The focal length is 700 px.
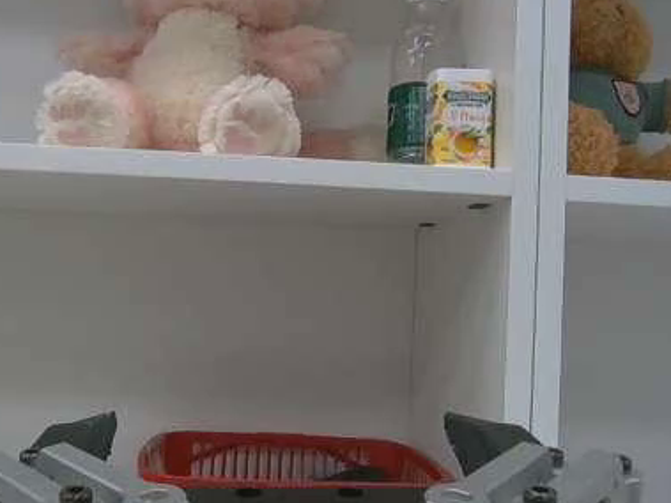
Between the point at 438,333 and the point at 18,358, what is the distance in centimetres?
40.4

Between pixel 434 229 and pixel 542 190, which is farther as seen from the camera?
pixel 434 229

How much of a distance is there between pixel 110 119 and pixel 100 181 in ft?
0.149

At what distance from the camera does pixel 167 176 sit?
451 mm

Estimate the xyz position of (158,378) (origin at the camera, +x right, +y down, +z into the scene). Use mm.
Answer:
(-176, 126, 669)

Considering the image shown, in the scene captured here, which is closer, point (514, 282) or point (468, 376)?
point (514, 282)

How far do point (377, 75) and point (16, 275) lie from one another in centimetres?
41.5

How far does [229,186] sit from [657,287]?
0.495 metres

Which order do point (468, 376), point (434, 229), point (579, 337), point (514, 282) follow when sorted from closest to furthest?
point (514, 282) → point (468, 376) → point (434, 229) → point (579, 337)

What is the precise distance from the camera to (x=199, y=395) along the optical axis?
26.56 inches

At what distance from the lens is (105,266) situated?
667 mm

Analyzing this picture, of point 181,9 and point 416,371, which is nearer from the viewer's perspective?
point 181,9

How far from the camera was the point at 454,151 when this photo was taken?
51.7cm

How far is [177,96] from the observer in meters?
0.545

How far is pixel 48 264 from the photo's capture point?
25.92 inches

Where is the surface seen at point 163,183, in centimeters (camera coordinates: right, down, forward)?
(-12.0, -4.7, 47.2)

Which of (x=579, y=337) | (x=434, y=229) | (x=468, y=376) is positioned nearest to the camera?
(x=468, y=376)

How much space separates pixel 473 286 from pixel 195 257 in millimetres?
278

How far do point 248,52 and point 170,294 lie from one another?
0.247 meters

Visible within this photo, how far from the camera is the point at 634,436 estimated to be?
745 mm

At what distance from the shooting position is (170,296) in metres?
0.676

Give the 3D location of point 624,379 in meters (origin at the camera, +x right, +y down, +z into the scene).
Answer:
(0.293, 0.132, 0.746)

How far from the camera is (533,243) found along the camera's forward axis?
48.8 cm
